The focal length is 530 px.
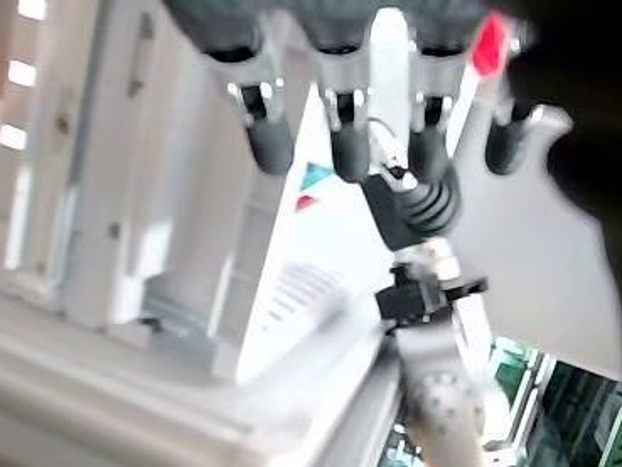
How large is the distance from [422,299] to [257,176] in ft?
0.45

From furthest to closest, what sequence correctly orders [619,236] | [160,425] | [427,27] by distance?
1. [160,425]
2. [427,27]
3. [619,236]

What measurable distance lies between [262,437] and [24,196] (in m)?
0.18

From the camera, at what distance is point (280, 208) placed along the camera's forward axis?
27.7 centimetres

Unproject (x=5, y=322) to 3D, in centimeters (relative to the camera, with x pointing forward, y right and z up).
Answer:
(29.5, -15.1, -4.8)

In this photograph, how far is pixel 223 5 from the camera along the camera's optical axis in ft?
0.36

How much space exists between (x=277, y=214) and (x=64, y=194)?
11.4cm

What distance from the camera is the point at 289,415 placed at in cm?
25.8

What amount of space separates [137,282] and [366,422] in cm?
14.6

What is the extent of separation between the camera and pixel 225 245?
0.952 feet

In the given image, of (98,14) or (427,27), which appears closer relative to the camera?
(427,27)

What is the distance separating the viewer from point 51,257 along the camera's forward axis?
30.9cm

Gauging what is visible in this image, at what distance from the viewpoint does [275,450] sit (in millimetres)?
226

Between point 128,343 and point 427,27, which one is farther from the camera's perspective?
point 128,343

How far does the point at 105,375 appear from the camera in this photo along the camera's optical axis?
264 millimetres

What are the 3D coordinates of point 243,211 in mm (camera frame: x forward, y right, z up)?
(286, -33, 10)

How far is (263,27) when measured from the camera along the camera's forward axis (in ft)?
0.42

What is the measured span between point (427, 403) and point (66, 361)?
0.21m

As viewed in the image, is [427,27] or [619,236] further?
[427,27]

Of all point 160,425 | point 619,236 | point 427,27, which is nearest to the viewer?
point 619,236

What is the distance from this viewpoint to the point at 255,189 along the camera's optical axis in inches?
11.15

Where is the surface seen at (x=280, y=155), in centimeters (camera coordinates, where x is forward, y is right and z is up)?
(18.2, -0.9, 2.4)
